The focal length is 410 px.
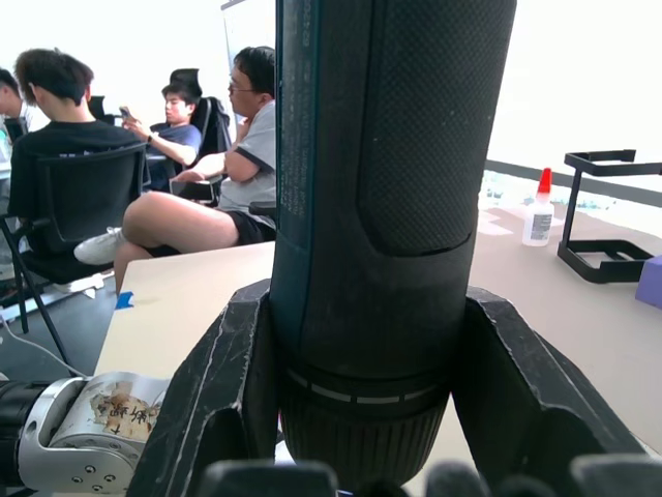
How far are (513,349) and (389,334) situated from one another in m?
0.02

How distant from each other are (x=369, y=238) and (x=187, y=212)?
1.13 metres

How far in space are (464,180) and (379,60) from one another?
0.073 ft

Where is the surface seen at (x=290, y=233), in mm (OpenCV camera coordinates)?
(-7, -2, 69)

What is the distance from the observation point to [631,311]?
0.44 metres

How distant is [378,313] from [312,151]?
2.8cm

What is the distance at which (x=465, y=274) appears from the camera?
0.07m

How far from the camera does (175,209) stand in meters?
1.10

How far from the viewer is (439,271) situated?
0.220 feet

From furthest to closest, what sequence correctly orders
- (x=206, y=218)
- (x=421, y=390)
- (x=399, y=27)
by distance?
(x=206, y=218)
(x=421, y=390)
(x=399, y=27)

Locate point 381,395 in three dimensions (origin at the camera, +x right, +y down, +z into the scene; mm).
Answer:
(8, 27, 73)

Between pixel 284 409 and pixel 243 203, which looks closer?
pixel 284 409

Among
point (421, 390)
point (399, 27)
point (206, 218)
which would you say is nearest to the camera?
point (399, 27)

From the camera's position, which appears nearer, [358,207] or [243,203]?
[358,207]

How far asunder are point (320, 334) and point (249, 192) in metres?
1.28

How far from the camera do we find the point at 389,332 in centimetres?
6.8

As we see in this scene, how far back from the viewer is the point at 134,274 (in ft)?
1.91

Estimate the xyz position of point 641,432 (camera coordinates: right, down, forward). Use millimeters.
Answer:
(221, 133, 291)

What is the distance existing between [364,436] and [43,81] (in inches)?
61.25

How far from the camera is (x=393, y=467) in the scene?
8.2 centimetres

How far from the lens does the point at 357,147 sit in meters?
0.06

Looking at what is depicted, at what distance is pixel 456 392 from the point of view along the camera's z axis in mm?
85
